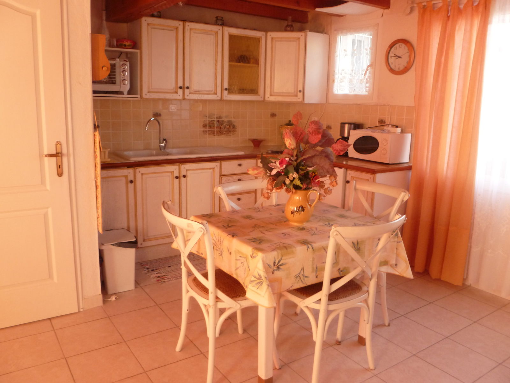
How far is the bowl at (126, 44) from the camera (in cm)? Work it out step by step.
Edges: (115, 42), (135, 44)
Physical size ≈ 17.2 cm
Size in pixels = √((135 - 115)² + (44 - 42)²) = 20 px
Focal length ≈ 410 px
Depth = focal length × physical size / size in pixels = 410 × 17.2 / 20 = 352.6 cm
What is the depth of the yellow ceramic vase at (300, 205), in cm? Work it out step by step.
Edges: (301, 189), (301, 224)
Physical size ≈ 19.2 cm
Size in pixels = 224 - 189 = 35 px
Depth = focal length × physical size / size in pixels = 410 × 19.2 / 35 = 224.9 cm
